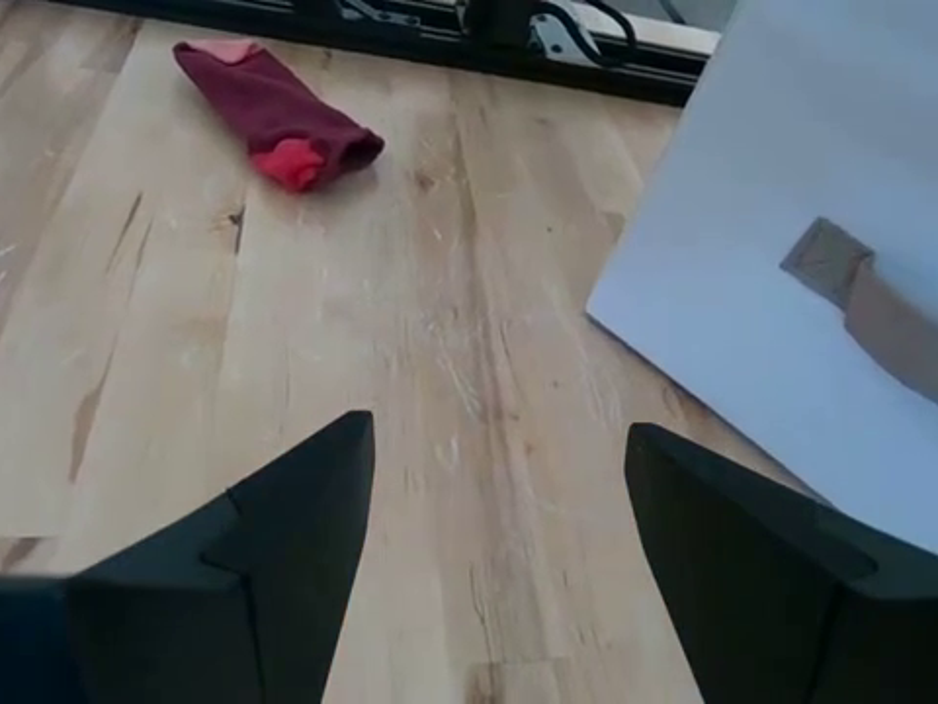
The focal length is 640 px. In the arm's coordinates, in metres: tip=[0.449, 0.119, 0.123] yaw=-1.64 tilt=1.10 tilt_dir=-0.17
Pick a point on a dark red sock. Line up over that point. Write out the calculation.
Dark red sock: at (309, 145)
Going straight down, the gripper lands at: (397, 677)
Error right in the picture ~ -0.066 m
Error up in the picture ~ 0.267 m
Picture right, in the arm's axes = (cos(yaw), sin(yaw)) = (cos(-1.64), sin(-1.64)) = (-0.069, -0.998)
Picture up, in the arm's axes = (-sin(yaw), cos(yaw)) = (0.998, -0.069)
Move = error right * picture right + error up * picture up = -0.066 * (-0.069, -0.998) + 0.267 * (0.998, -0.069) = (0.271, 0.047) m
New position = tip + move = (0.449, 0.119) + (0.271, 0.047) = (0.720, 0.166) m
Length of the move = sqrt(0.271**2 + 0.047**2) = 0.275 m
Already lined up (within 0.02 m)? 0.275 >= 0.02, so no
